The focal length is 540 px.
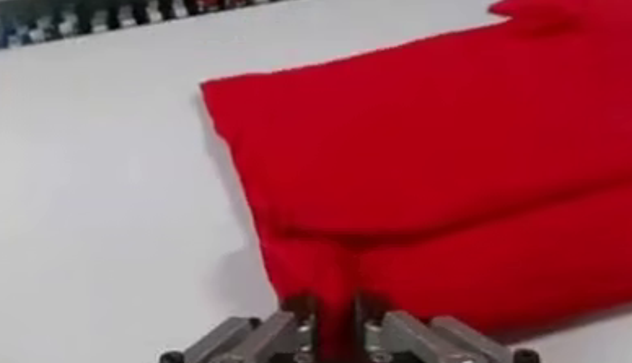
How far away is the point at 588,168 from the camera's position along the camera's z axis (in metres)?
0.318

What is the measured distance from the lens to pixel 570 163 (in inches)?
12.68

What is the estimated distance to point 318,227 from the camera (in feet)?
0.940

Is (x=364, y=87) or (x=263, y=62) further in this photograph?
(x=263, y=62)

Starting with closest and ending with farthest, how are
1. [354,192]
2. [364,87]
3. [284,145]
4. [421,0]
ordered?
[354,192] → [284,145] → [364,87] → [421,0]

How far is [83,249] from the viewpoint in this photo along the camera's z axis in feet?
1.035

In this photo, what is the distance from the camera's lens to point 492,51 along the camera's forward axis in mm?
471

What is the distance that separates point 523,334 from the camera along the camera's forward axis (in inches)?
10.30

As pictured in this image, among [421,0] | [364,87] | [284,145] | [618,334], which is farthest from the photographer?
[421,0]

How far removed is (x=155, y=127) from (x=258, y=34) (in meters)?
0.201

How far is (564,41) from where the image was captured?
0.479 meters

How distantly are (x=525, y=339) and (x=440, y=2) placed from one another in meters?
0.455

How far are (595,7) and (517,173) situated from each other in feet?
1.024

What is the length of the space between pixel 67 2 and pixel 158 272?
1.481 metres

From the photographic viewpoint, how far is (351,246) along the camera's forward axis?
0.917 feet

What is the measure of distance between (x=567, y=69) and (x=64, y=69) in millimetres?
478

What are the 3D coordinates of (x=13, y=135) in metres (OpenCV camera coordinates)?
(-0.253, -0.038, 0.439)

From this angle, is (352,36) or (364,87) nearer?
(364,87)

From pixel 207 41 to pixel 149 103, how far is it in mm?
139

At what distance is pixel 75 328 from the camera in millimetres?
267

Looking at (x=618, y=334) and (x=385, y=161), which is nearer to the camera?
(x=618, y=334)

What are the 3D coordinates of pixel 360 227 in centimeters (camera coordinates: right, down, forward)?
(2.3, 2.4, 28.5)

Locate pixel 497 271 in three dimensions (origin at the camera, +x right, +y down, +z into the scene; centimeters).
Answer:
(8.7, 4.3, 26.0)
